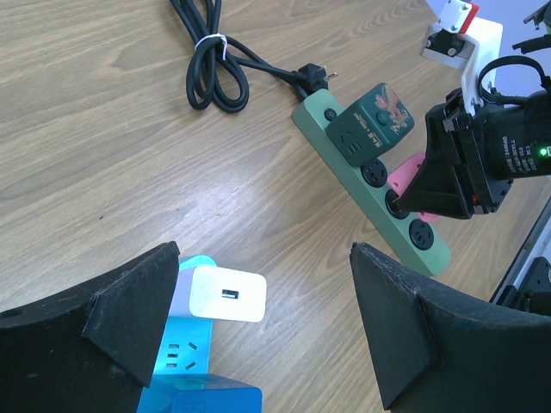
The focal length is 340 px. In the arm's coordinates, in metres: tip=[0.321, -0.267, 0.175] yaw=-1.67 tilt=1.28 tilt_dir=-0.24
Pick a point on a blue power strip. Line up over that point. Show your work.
Blue power strip: pixel (181, 361)
Spot straight below the gripper: (222, 274)
Gap right in the image ≈ -0.012 m
Gap up in the image ≈ -0.053 m
Image right, in the arm's axes = (cos(yaw), sin(yaw)) = (cos(-1.67), sin(-1.67)) = (-0.099, -0.995)
Image up, in the arm's axes = (-sin(yaw), cos(yaw)) = (0.995, -0.099)
Move = gap right × image right + gap up × image up = -0.012 × (-0.099, -0.995) + (-0.053) × (0.995, -0.099) = (-0.052, 0.017) m
Target = tip + move = (0.321, -0.267) + (-0.052, 0.017) = (0.269, -0.250) m
Length of the move = √((-0.052)² + 0.017²) = 0.055 m
Already lined up (within 0.02 m)? 0.055 ≥ 0.02, so no
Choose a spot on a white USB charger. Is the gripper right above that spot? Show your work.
White USB charger: pixel (225, 294)
Spot straight below the gripper: (222, 274)
Gap right in the image ≈ 0.003 m
Gap up in the image ≈ -0.012 m
Image right, in the arm's axes = (cos(yaw), sin(yaw)) = (cos(-1.67), sin(-1.67)) = (-0.099, -0.995)
Image up, in the arm's axes = (-sin(yaw), cos(yaw)) = (0.995, -0.099)
Move = gap right × image right + gap up × image up = 0.003 × (-0.099, -0.995) + (-0.012) × (0.995, -0.099) = (-0.012, -0.002) m
Target = tip + move = (0.321, -0.267) + (-0.012, -0.002) = (0.309, -0.269) m
Length of the move = √((-0.012)² + (-0.002)²) = 0.012 m
Lined up (within 0.02 m)? 0.012 < 0.02, so yes
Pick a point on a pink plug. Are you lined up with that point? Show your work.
Pink plug: pixel (406, 176)
Spot straight below the gripper: (222, 274)
Gap right in the image ≈ 0.188 m
Gap up in the image ≈ 0.112 m
Image right, in the arm's axes = (cos(yaw), sin(yaw)) = (cos(-1.67), sin(-1.67)) = (-0.099, -0.995)
Image up, in the arm's axes = (-sin(yaw), cos(yaw)) = (0.995, -0.099)
Move = gap right × image right + gap up × image up = 0.188 × (-0.099, -0.995) + 0.112 × (0.995, -0.099) = (0.093, -0.198) m
Target = tip + move = (0.321, -0.267) + (0.093, -0.198) = (0.414, -0.465) m
Length of the move = √(0.093² + (-0.198)²) = 0.219 m
Lined up (within 0.02 m)? 0.219 ≥ 0.02, so no
